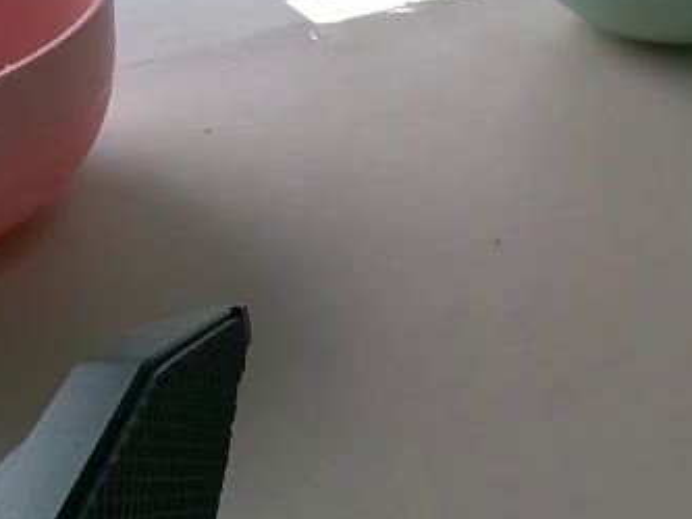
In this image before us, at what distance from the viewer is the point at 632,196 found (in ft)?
0.771

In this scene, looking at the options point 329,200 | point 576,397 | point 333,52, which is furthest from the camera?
point 333,52

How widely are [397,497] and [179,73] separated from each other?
0.691 ft

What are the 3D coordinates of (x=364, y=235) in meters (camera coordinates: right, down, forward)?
(0.006, -0.007, 0.234)

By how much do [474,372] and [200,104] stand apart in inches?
6.37

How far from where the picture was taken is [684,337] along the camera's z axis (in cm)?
19.1

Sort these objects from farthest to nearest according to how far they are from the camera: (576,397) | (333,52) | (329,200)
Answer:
(333,52) > (329,200) > (576,397)

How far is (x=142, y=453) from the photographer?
0.075 meters

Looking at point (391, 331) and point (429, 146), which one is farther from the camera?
point (429, 146)

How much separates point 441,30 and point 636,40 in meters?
0.082

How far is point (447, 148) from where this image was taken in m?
0.265

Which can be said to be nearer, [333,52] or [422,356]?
[422,356]

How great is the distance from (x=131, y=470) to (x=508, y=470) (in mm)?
112

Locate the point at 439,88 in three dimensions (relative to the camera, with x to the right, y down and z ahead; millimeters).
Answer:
(34, -63, 297)

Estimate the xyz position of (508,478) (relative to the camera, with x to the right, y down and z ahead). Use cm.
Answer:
(3.4, 4.6, 16.8)

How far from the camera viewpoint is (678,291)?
20.3cm

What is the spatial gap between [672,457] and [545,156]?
11.7cm

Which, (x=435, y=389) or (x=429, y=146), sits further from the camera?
(x=429, y=146)

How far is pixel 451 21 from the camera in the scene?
34.1 centimetres

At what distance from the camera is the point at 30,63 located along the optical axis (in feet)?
0.652

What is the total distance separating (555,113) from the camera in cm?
27.5

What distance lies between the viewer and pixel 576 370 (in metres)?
0.188

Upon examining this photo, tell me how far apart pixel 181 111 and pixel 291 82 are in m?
0.042
